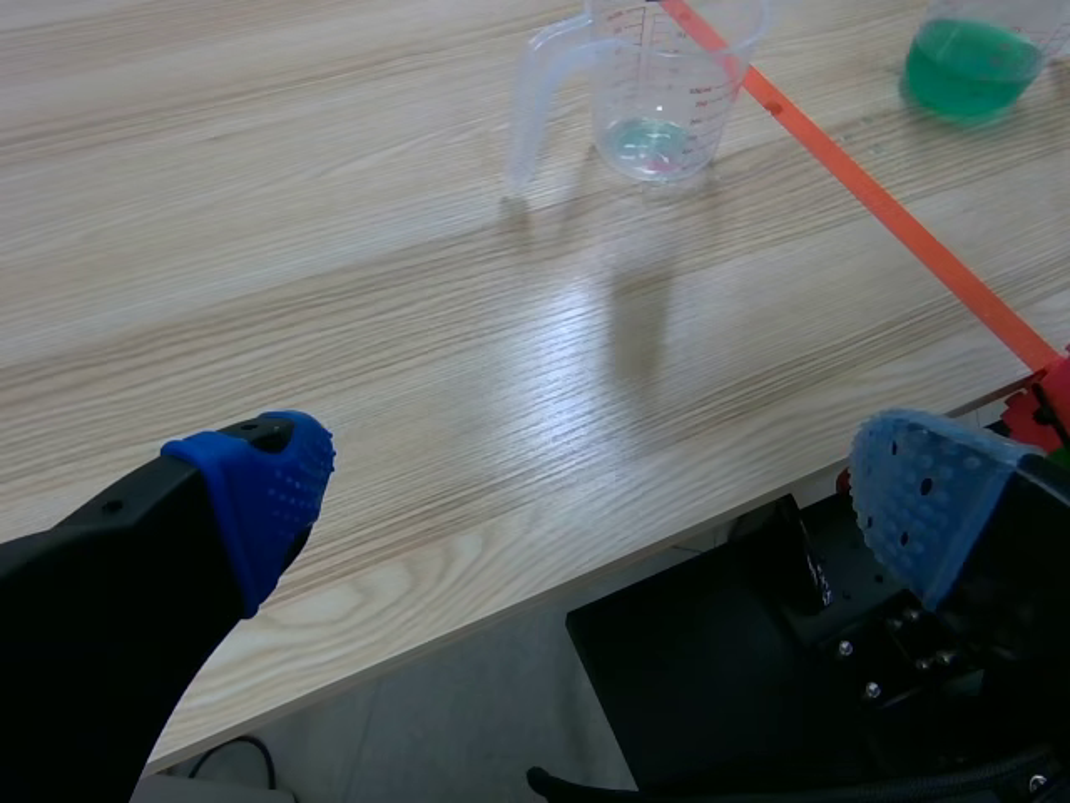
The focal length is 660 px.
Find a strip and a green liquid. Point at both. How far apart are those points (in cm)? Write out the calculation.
Strip: at (948, 268), depth ≈ 35.4 cm
Green liquid: at (967, 67), depth ≈ 39.9 cm
Gap in the image plane ≈ 13.9 cm
Depth gap = 39.9 - 35.4 = 4.5 cm
Straight-line distance = √(gap in the image plane² + depth gap²) = √(13.9² + 4.5²) = 14.6 cm
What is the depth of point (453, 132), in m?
0.407
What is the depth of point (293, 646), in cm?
24.7
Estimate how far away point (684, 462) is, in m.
0.291
